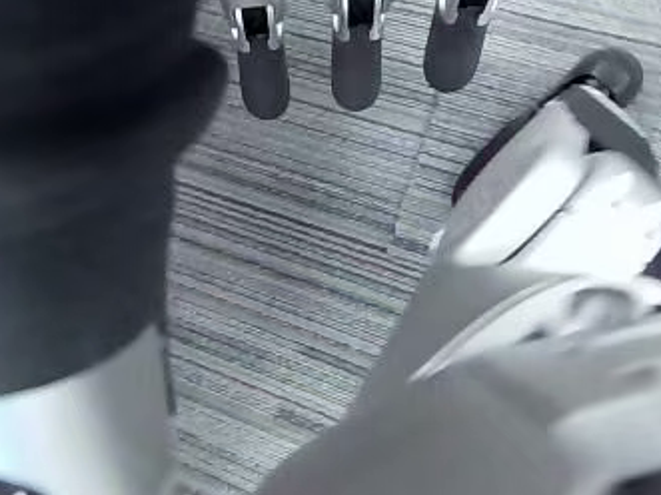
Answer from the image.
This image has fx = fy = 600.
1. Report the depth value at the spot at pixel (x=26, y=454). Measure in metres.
0.060
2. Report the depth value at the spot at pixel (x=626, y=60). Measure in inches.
21.2
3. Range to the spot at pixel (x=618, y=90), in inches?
20.9
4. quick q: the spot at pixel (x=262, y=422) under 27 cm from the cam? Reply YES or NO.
NO
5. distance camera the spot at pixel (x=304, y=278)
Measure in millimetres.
612
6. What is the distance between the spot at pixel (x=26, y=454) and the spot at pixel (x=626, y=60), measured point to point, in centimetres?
58.4
